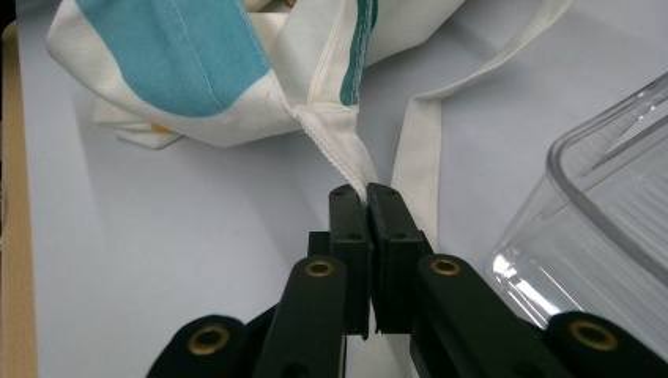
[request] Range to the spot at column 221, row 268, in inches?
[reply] ~6.3 inches
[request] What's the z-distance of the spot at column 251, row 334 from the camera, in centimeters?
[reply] ~6.1 centimeters
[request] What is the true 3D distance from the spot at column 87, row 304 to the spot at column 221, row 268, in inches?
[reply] ~2.6 inches
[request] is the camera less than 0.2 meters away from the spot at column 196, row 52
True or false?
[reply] true
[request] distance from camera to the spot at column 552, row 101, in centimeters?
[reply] ~18.3 centimeters
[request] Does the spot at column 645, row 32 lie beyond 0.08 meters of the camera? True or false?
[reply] true
